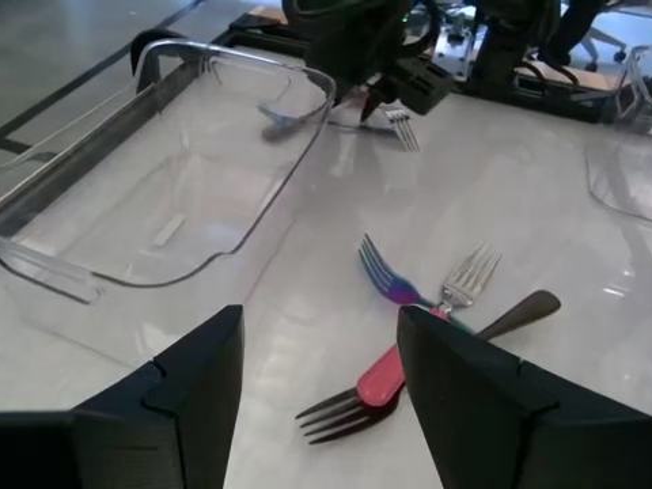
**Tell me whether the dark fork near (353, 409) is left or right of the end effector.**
Right.

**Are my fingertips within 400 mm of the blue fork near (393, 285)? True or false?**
True.

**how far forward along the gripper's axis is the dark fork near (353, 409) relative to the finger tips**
135 mm.

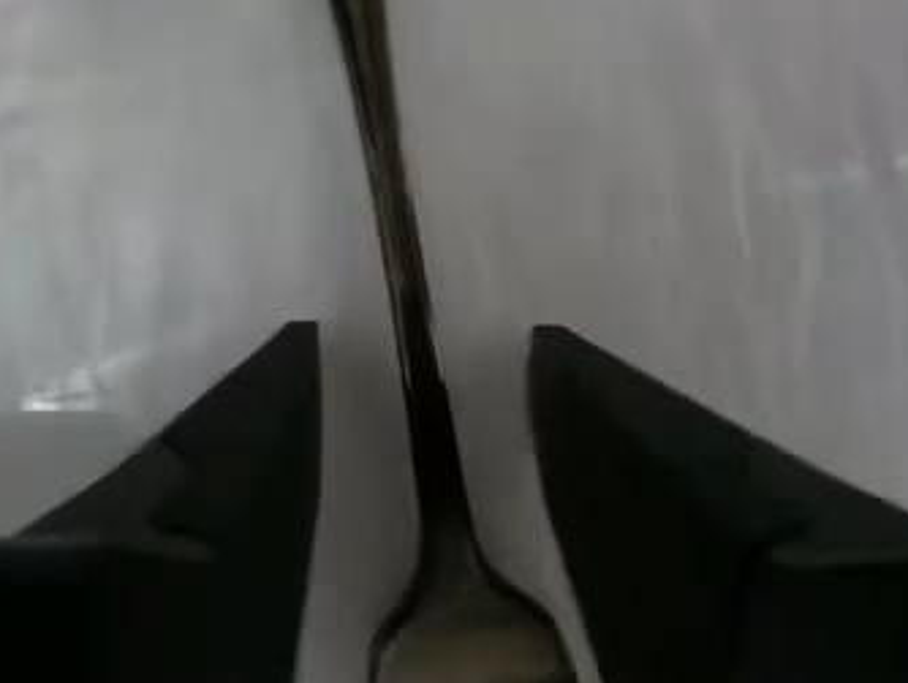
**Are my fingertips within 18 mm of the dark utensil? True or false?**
False.

